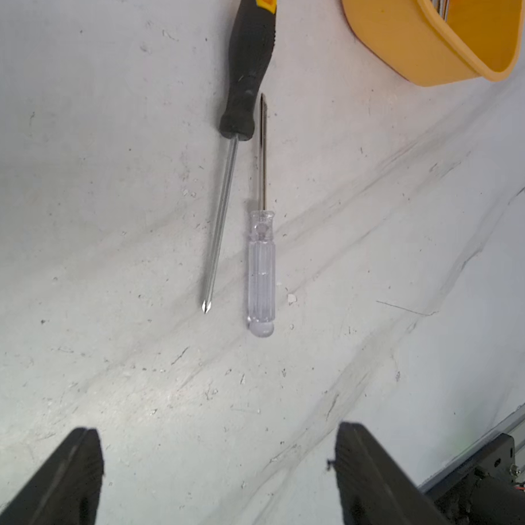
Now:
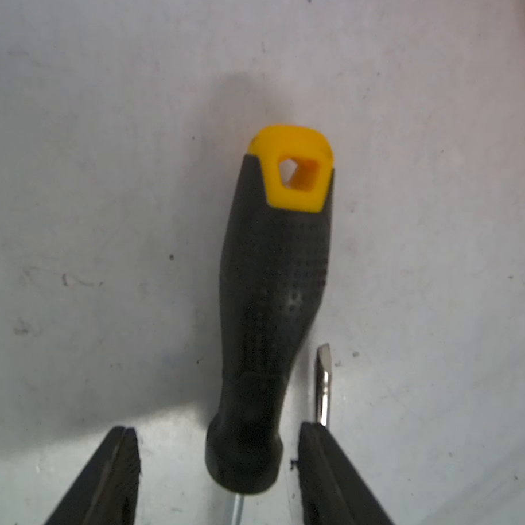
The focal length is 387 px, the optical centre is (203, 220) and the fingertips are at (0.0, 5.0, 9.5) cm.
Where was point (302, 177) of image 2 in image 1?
[265, 4]
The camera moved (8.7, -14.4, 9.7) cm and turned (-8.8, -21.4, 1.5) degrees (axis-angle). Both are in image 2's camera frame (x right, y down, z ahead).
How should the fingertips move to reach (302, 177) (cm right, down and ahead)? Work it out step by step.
In image 1: (265, 4)
Lens distortion: small, but non-square pixels can throw off triangulation
Depth ≈ 8.2 cm
Right of the camera = (x − centre x) × depth ÷ focal length = (302 − 203) × 8.2 ÷ 387 = 2.1 cm
Down from the camera = (y − centre y) × depth ÷ focal length = (177 − 220) × 8.2 ÷ 387 = -0.9 cm
Offset = (right, down, depth) − fingertips = (2.1, -0.9, 8.2) − (0.0, 5.0, 9.5) = (2.1, -5.9, -1.3) cm
Between the fingers? no
